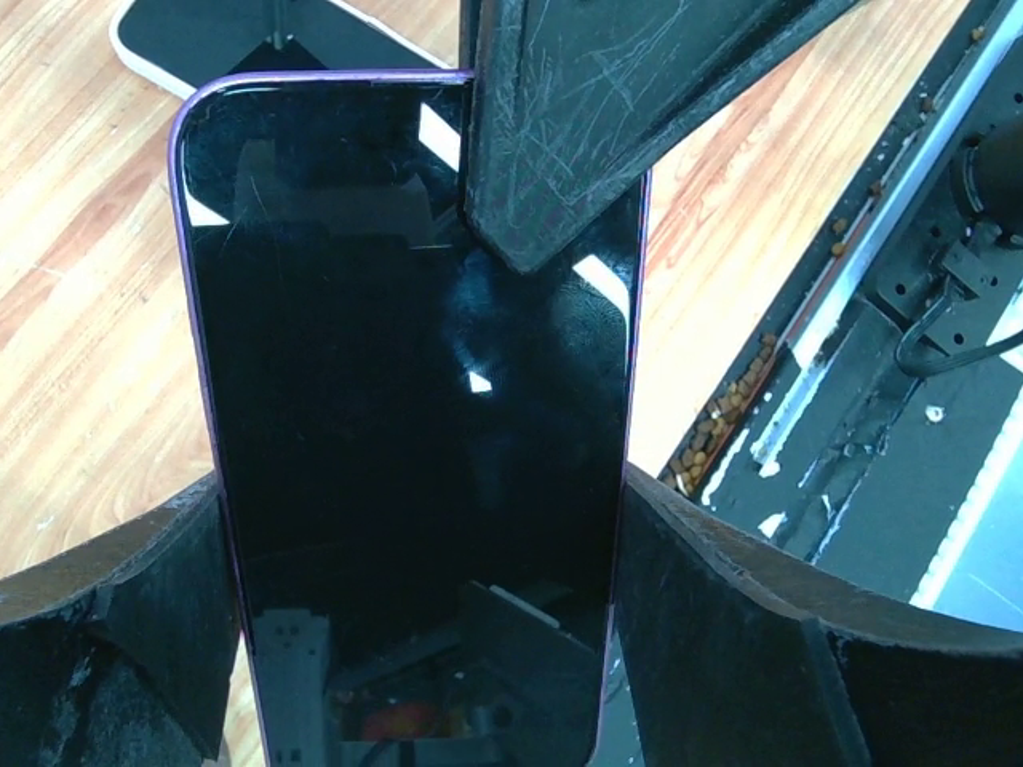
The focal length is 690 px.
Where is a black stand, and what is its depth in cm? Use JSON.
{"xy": [186, 40], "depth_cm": 29.4}
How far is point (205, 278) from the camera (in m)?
0.10
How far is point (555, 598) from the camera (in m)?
0.13
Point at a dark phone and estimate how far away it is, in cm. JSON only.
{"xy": [416, 374], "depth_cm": 10.9}
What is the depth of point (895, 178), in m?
0.36
